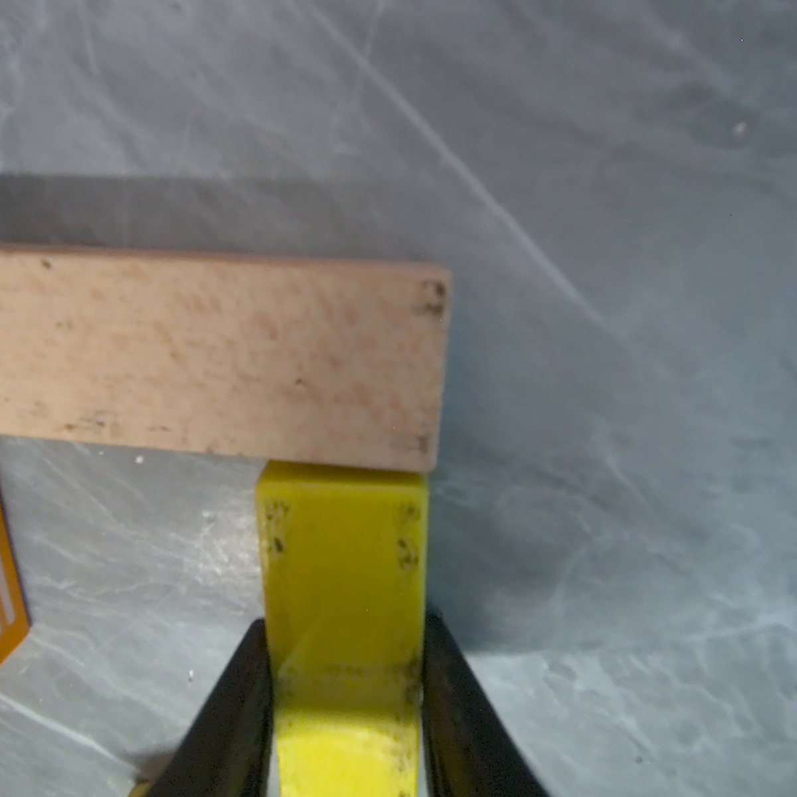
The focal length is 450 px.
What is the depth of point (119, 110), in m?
0.07
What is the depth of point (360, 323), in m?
0.07
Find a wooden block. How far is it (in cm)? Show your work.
Pixel: (270, 358)
Edges: (157, 447), (165, 253)
Size in pixels = √((165 − 157)² + (447 − 253)²) = 194 px
True size ≈ 2.9 cm
Distance from the camera = focal length × true size / size in pixels = 450 × 2.9 / 194 = 6.7 cm
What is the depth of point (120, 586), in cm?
10.1
